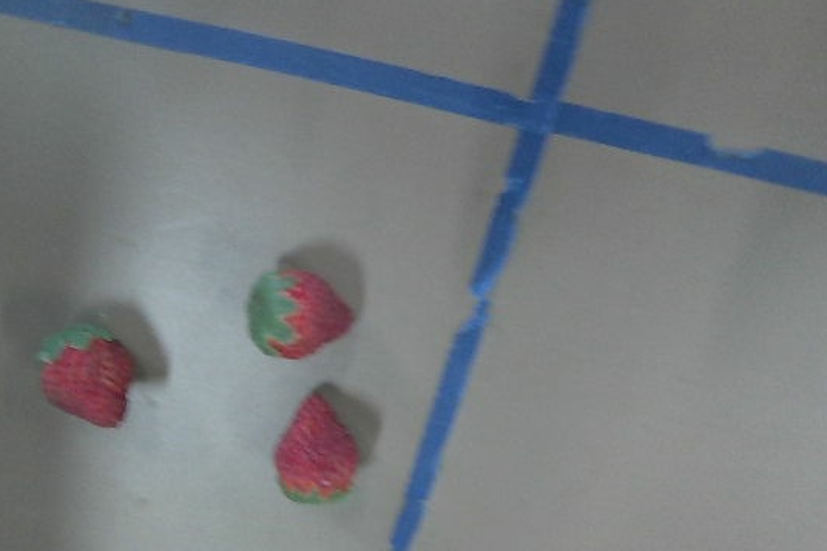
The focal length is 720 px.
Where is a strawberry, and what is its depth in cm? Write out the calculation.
Pixel: (87, 374)
Edges: (40, 350), (126, 388)
Apparent size = √((126 − 40)² + (388 − 350)²) = 94 px
Real size ≈ 3.3 cm
Depth = focal length × real size / apparent size = 720 × 3.3 / 94 = 25.3 cm
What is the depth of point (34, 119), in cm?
24.5
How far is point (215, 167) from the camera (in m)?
0.245
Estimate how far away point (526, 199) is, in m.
0.238
